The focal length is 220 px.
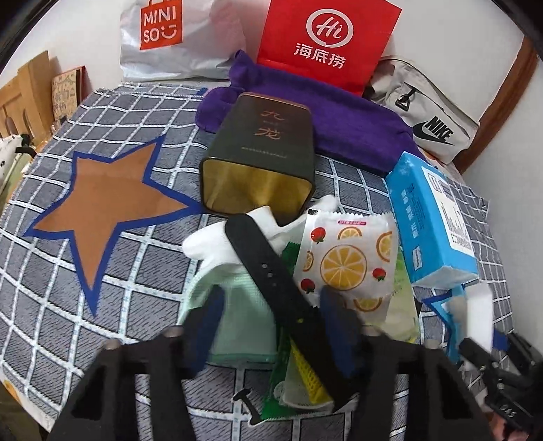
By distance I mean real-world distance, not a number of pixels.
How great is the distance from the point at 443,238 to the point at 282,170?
0.16 meters

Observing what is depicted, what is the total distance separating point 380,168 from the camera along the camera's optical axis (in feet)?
0.85

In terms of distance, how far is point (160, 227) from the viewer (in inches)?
6.23

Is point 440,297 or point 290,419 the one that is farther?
point 440,297

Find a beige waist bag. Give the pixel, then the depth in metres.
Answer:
(426, 111), 0.341 metres

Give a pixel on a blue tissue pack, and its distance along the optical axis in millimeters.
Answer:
(430,219), 172 millimeters

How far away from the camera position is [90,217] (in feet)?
0.47

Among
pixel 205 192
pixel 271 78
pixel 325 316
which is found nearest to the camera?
pixel 325 316

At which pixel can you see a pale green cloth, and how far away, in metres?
[240, 307], 0.123 metres

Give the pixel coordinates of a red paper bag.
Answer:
(324, 37)

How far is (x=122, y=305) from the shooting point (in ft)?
0.38

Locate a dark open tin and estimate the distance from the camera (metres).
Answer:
[261, 156], 0.138 metres

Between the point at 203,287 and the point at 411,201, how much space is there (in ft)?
0.74

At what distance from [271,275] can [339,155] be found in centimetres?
19.9

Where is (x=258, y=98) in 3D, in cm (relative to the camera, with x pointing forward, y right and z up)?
(19.2, -1.3, 12.3)

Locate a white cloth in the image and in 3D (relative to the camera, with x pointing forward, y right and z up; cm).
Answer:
(212, 244), at (12.3, -3.5, -1.4)

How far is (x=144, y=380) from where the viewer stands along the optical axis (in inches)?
3.70

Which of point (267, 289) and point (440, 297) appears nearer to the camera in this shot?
point (267, 289)

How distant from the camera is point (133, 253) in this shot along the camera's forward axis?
0.458 ft

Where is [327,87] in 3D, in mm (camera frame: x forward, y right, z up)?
(357, 109, 264)

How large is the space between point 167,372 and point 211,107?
246 millimetres

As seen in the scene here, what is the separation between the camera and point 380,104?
1.277 ft

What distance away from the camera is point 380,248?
101 millimetres
